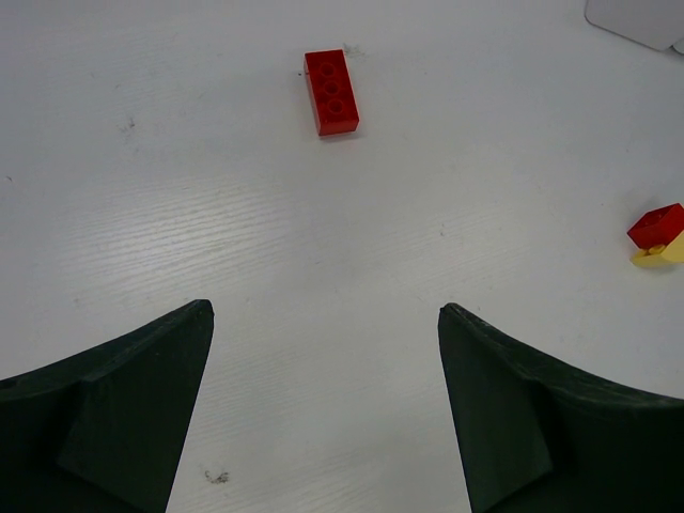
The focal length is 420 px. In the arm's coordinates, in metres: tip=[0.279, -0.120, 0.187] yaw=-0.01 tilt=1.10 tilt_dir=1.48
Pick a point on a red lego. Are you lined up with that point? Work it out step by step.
Red lego: pixel (328, 82)
Going straight down, the gripper lands at: (294, 332)
Error right in the image ~ 0.020 m
Error up in the image ~ 0.193 m
Image right, in the arm's axes = (cos(yaw), sin(yaw)) = (cos(-0.01), sin(-0.01)) = (1.000, -0.010)
Image up, in the arm's axes = (-sin(yaw), cos(yaw)) = (0.010, 1.000)
Move = error right * image right + error up * image up = 0.020 * (1.000, -0.010) + 0.193 * (0.010, 1.000) = (0.022, 0.193) m
Target = tip + move = (0.279, -0.120) + (0.022, 0.193) = (0.301, 0.073) m
Distance to move = sqrt(0.022**2 + 0.193**2) = 0.194 m
Lined up (within 0.02 m)? 0.194 >= 0.02, so no
